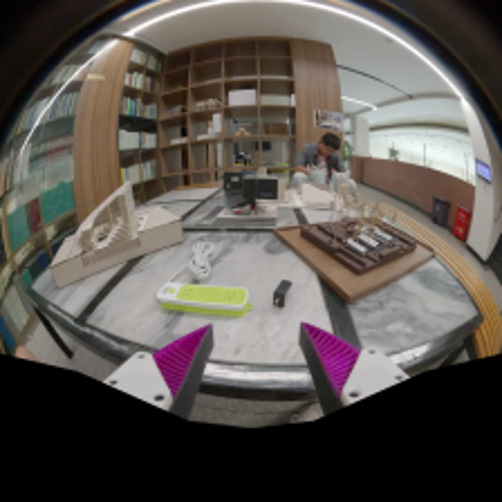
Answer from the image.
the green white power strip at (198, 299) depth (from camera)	37.5 cm
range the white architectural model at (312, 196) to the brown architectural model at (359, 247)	78.4 cm
